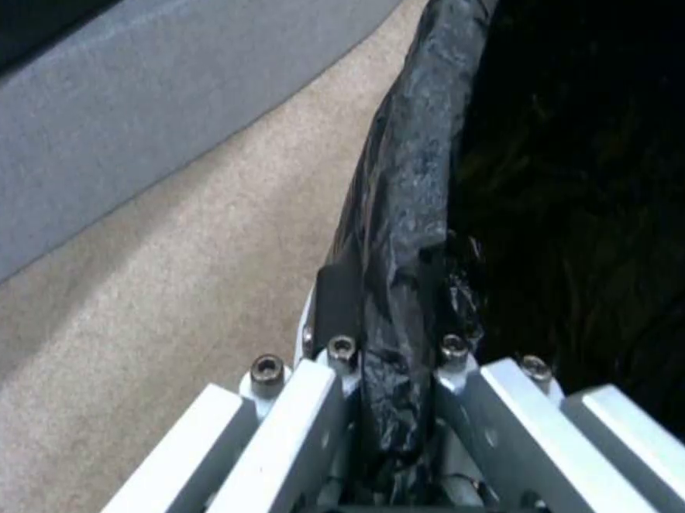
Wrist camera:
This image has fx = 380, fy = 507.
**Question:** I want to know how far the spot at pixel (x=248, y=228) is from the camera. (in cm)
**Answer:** 50.1

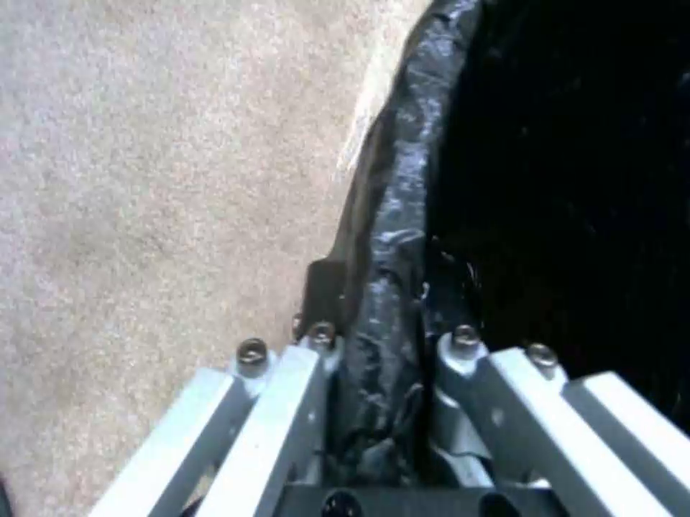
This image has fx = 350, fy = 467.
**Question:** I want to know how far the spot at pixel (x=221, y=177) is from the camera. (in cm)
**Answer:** 36.0

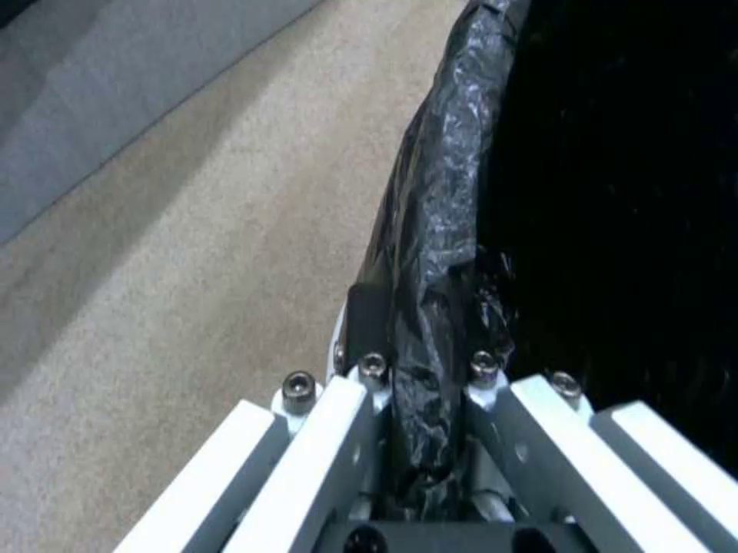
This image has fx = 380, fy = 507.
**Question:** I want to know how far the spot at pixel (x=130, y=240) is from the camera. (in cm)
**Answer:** 45.1

